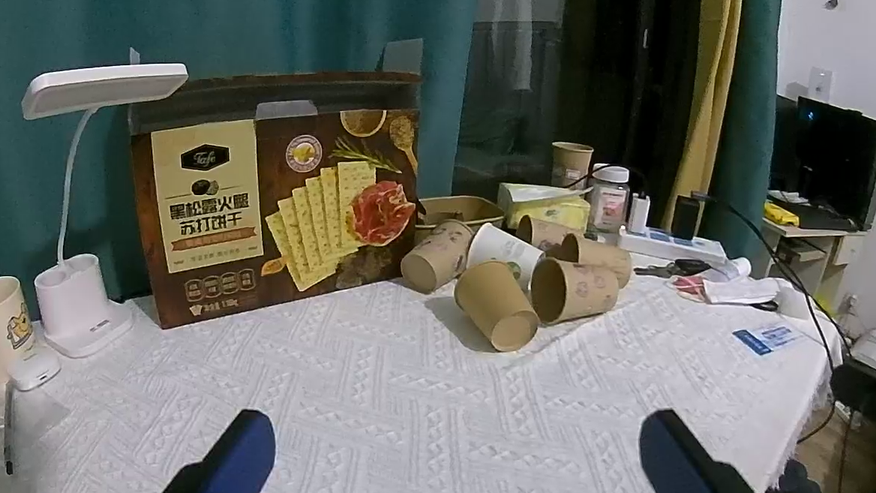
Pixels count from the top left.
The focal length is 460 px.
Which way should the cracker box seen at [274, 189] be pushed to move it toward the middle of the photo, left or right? right
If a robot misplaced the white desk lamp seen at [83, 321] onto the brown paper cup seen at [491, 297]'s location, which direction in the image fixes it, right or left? left
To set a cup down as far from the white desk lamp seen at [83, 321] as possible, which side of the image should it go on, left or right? right
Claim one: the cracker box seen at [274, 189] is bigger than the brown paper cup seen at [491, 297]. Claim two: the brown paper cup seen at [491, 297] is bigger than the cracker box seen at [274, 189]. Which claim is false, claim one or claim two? claim two
